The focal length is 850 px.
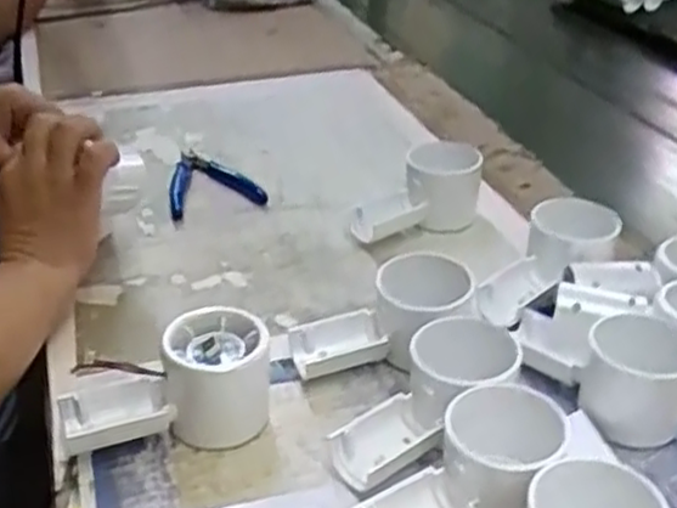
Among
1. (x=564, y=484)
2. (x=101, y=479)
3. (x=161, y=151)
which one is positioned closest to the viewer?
(x=564, y=484)

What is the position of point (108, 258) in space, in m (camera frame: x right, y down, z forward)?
(-0.169, 0.003, 0.627)

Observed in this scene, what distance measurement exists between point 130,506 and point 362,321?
17.9 cm

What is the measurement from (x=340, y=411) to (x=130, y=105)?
0.511 meters

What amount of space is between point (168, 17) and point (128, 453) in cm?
87.1

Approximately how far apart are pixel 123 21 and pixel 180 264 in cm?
68.8

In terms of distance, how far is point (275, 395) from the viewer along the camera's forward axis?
51.1cm

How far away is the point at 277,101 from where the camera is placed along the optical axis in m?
0.849

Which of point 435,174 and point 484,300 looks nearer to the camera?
point 484,300

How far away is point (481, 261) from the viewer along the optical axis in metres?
0.687

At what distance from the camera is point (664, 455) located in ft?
1.549

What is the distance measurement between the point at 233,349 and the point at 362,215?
21.9 centimetres

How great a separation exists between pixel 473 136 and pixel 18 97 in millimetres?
423

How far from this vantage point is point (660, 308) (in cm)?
51.2

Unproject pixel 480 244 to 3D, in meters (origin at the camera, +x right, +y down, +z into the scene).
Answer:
(0.114, -0.007, 0.684)

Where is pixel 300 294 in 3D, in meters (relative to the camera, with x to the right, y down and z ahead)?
(-0.026, 0.028, 0.585)

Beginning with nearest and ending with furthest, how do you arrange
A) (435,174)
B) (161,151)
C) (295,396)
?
1. (295,396)
2. (435,174)
3. (161,151)

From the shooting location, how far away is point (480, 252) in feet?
2.247

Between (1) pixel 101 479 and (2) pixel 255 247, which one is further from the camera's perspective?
(2) pixel 255 247

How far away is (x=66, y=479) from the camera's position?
17.64 inches

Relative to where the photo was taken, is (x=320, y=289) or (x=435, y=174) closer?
(x=320, y=289)

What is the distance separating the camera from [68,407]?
0.462 meters

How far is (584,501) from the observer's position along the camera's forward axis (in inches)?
15.86
